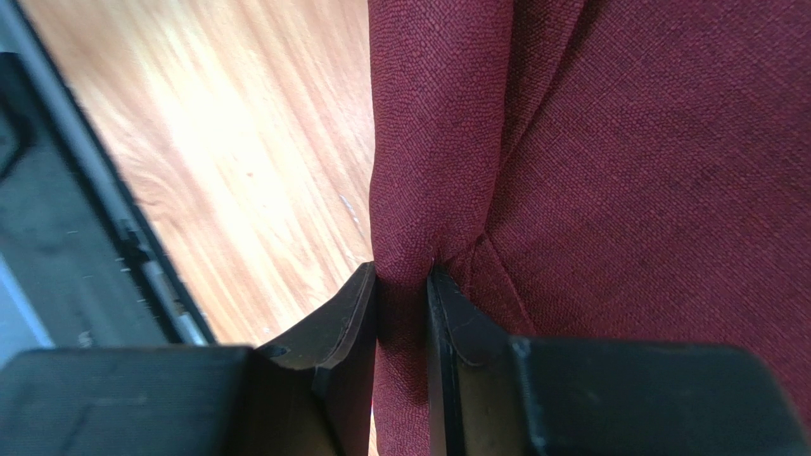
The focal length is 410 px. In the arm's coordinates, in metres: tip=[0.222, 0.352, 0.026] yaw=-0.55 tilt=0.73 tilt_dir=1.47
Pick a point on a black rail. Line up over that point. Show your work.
Black rail: pixel (57, 237)
Going straight down, the gripper lands at: (411, 262)
Error right in the picture: about -0.242 m
Error up in the picture: about -0.015 m, after correcting for the viewing angle (in raw pixels, the point is above the landing spot)
Picture right, in the arm's axes = (cos(yaw), sin(yaw)) = (cos(-0.55), sin(-0.55)) = (0.853, -0.523)
Picture up, in the arm's axes = (-sin(yaw), cos(yaw)) = (0.523, 0.853)
Move = error right * picture right + error up * picture up = -0.242 * (0.853, -0.523) + (-0.015) * (0.523, 0.853) = (-0.214, 0.114) m
New position = tip + move = (0.222, 0.352) + (-0.214, 0.114) = (0.008, 0.466) m
Distance to move = sqrt((-0.214)^2 + 0.114^2) = 0.242 m
Lined up to begin with (within 0.02 m)? 0.242 >= 0.02, so no
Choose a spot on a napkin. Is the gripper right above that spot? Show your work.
Napkin: pixel (647, 142)
Going straight down, the gripper lands at: (411, 262)
Error right in the picture: about 0.075 m
Error up in the picture: about 0.047 m
Picture right, in the arm's axes = (cos(yaw), sin(yaw)) = (cos(-0.55), sin(-0.55)) = (0.853, -0.523)
Picture up, in the arm's axes = (-sin(yaw), cos(yaw)) = (0.523, 0.853)
Move = error right * picture right + error up * picture up = 0.075 * (0.853, -0.523) + 0.047 * (0.523, 0.853) = (0.089, 0.001) m
New position = tip + move = (0.222, 0.352) + (0.089, 0.001) = (0.311, 0.353) m
Distance to move = sqrt(0.089^2 + 0.001^2) = 0.089 m
Lined up (within 0.02 m)? 0.089 >= 0.02, so no
